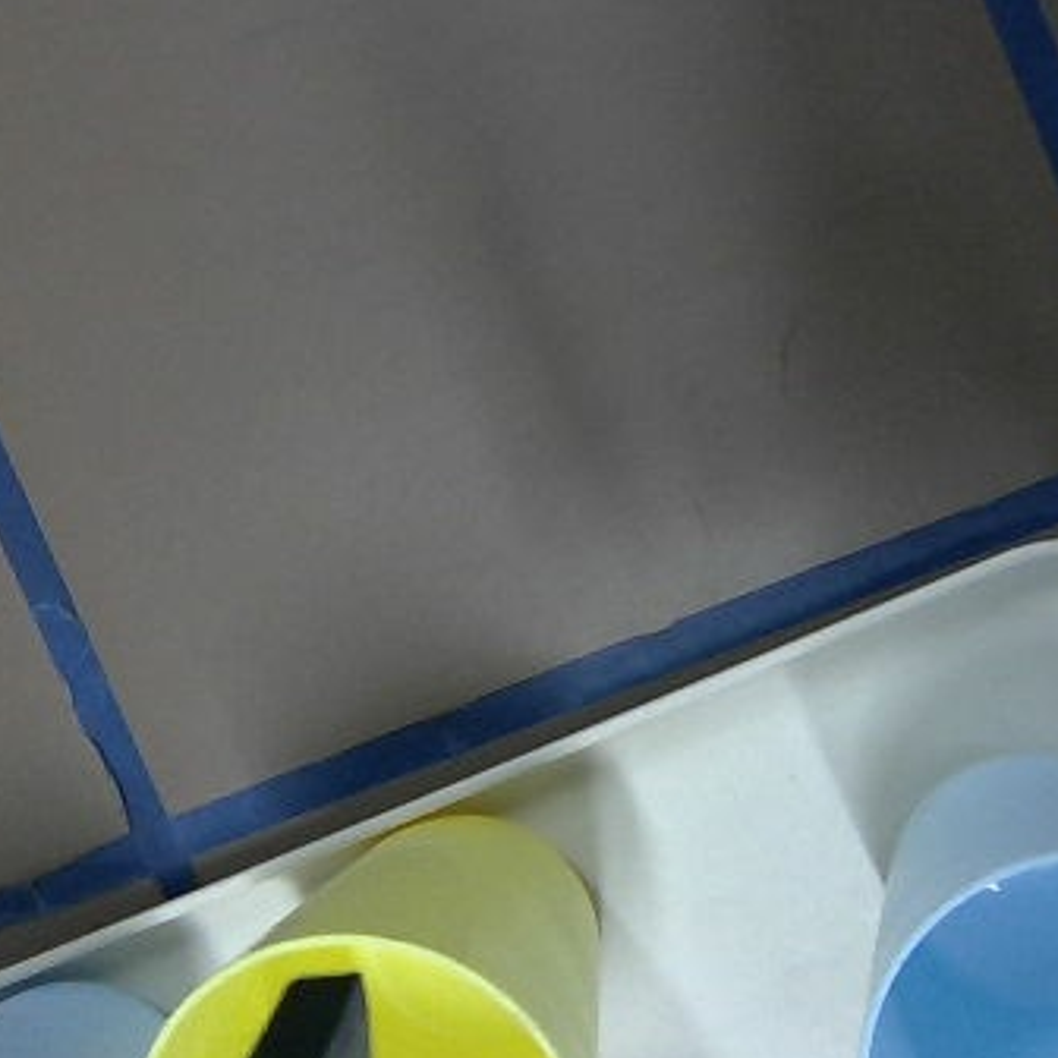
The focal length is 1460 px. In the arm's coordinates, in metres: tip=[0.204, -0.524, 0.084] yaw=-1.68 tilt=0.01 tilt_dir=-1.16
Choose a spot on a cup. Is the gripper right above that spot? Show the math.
Cup: at (1056, 1056)
Going straight down, the gripper lands at: (760, 743)
Error right in the picture: about 0.048 m
Error up in the picture: about -0.049 m
Picture right, in the arm's axes = (cos(yaw), sin(yaw)) = (cos(-1.68), sin(-1.68)) = (-0.109, -0.994)
Picture up, in the arm's axes = (-sin(yaw), cos(yaw)) = (0.994, -0.109)
Move = error right * picture right + error up * picture up = 0.048 * (-0.109, -0.994) + (-0.049) * (0.994, -0.109) = (-0.054, -0.042) m
Goal = tip + move = (0.204, -0.524) + (-0.054, -0.042) = (0.150, -0.566) m
Distance to move = sqrt((-0.054)^2 + (-0.042)^2) = 0.068 m
Lined up (within 0.02 m)? 0.068 >= 0.02, so no
